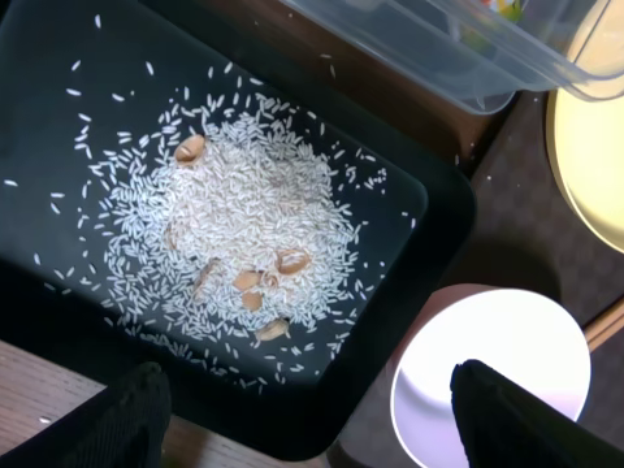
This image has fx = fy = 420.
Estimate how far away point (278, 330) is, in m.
0.260
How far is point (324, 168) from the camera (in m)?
0.244
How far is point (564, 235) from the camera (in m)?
0.274
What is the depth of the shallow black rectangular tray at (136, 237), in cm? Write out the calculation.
Physical span: about 18.7 cm
Endpoints: (79, 371), (228, 26)
Span in the image = sqrt((228 - 79)^2 + (371 - 26)^2) = 376 px
Depth = focal length * physical span / span in the image = 420 * 18.7 / 376 = 20.9 cm
